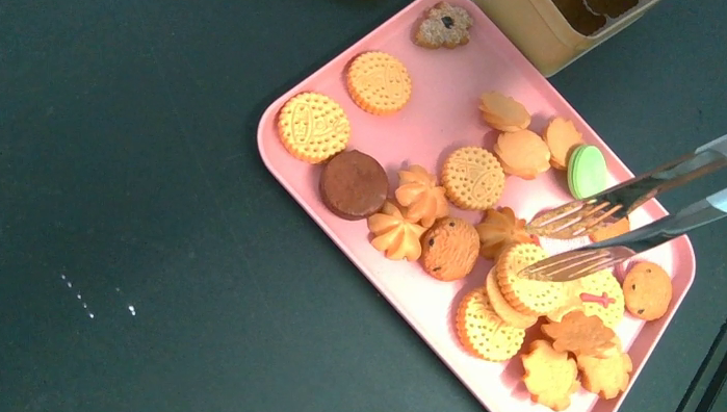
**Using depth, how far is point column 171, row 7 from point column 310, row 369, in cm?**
25.5 cm.

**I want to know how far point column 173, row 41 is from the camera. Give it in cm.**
29.5 cm.

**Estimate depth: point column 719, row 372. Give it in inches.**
14.0 in.

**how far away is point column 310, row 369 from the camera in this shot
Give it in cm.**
27.1 cm.

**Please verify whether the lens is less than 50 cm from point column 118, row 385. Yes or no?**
Yes.

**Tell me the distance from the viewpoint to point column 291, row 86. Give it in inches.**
12.3 in.

